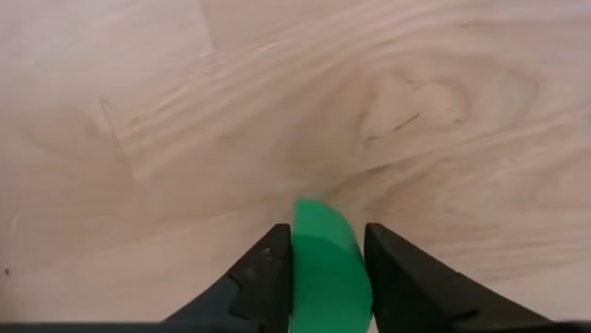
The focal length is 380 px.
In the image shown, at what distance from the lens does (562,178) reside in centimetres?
11.3

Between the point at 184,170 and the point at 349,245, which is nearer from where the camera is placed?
the point at 349,245

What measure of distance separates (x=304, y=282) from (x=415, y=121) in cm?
5.6

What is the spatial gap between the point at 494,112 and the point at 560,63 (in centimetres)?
2.1

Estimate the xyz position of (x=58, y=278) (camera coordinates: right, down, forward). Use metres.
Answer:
(-0.081, 0.038, 0.126)

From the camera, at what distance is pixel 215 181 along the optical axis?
0.117 meters

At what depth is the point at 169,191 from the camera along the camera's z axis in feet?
0.387

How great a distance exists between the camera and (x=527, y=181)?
0.372 ft

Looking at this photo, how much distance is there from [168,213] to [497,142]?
3.99 inches

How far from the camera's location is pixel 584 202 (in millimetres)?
114

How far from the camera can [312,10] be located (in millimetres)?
105

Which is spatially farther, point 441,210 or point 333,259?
point 441,210

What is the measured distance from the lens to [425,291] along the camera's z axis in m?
0.065

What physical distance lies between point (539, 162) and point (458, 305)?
0.072 metres

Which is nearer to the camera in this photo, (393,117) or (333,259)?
(333,259)

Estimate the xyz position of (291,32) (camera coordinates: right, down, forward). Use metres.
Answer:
(-0.001, -0.037, 0.106)

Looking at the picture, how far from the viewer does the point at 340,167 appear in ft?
0.376

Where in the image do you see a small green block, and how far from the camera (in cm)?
[326, 282], 9.0 cm
